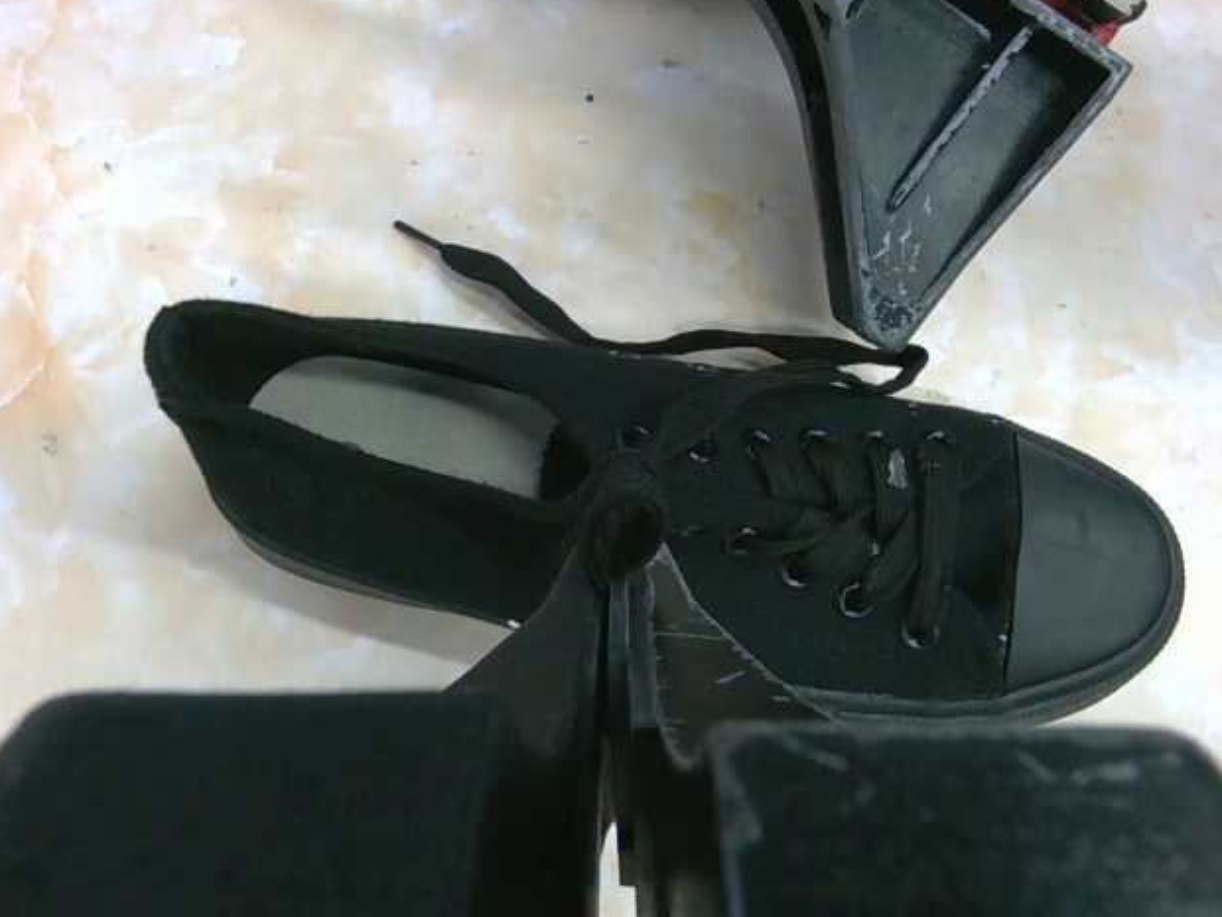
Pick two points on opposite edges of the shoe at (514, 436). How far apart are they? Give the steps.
Actual size ≈ 24.4 cm
Edge pixels: (146, 340), (1177, 611)
Size in pixels = √((1177 − 146)² + (611 − 340)²) = 1066 px
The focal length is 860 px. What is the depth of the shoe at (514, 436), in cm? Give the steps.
Depth = focal length × actual size / size in pixels = 860 × 24.4 / 1066 = 19.7 cm
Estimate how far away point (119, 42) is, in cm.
26.9
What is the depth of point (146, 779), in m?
0.033
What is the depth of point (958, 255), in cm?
20.9
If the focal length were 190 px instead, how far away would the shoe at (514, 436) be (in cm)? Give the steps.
Depth = focal length × actual size / size in pixels = 190 × 24.4 / 1066 = 4.3 cm
